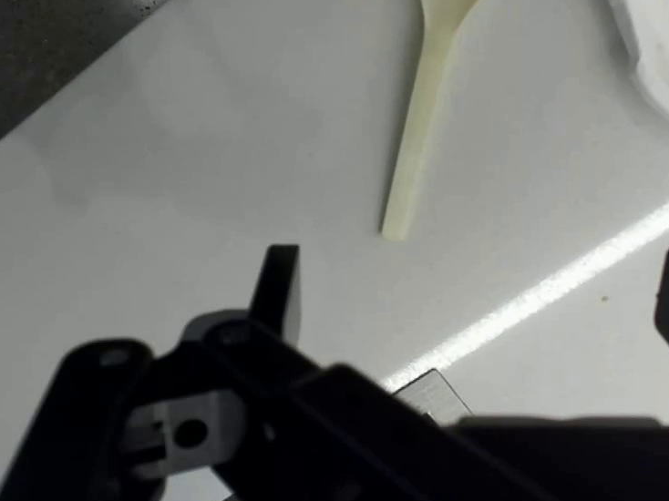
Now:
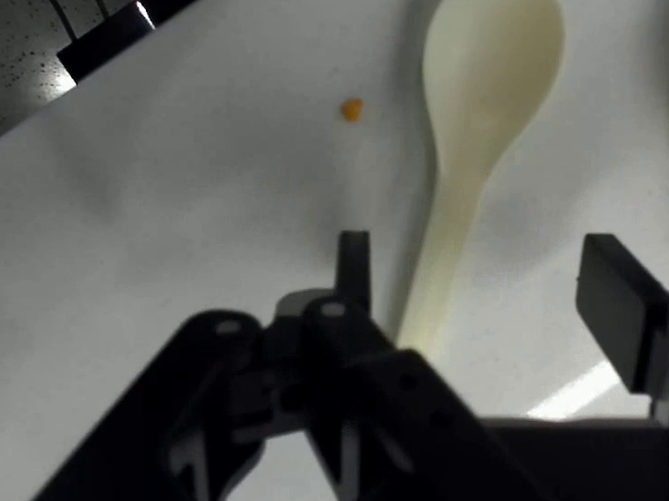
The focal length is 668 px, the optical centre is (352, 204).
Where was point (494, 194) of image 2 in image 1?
[465, 40]
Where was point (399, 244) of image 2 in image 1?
[401, 74]
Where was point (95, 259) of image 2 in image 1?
[211, 89]
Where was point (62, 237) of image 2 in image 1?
[190, 76]
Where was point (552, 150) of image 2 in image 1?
[505, 9]
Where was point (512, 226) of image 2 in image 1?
[477, 62]
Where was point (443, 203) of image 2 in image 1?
[429, 47]
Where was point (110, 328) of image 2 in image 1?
[222, 133]
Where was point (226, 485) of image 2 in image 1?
on the gripper
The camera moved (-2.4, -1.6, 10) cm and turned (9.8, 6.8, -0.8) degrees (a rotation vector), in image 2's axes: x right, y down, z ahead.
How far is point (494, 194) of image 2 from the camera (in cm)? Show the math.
Match in image 1: (465, 40)
Lens distortion: small
Corrected for the turn = (465, 40) rotated by (-9.8, -6.8, 0.8) degrees = (384, 160)
Disparity in x = 384 − 494 = -110 px
Pixels from centre = 384 − 352 = 32 px
Depth = (focal length × move right − pixels from centre × move ahead) ÷ disparity = (668 × (-2.4) − 32 × 10) ÷ (-110) = (-1603.2 − 320) ÷ (-110) = -1923.2 ÷ (-110) = 17.5 cm
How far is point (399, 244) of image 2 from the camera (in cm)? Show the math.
Match in image 1: (401, 74)
Lens distortion: small
Corrected for the turn = (401, 74) rotated by (-9.8, -6.8, 0.8) degrees = (322, 190)
Disparity in x = 322 − 399 = -77 px
Pixels from centre = 322 − 352 = -30 px
Depth = (focal length × move right − pixels from centre × move ahead) ÷ disparity = (668 × (-2.4) − (-30) × 10) ÷ (-77) = (-1603.2 − (-300)) ÷ (-77) = -1303.2 ÷ (-77) = 16.9 cm
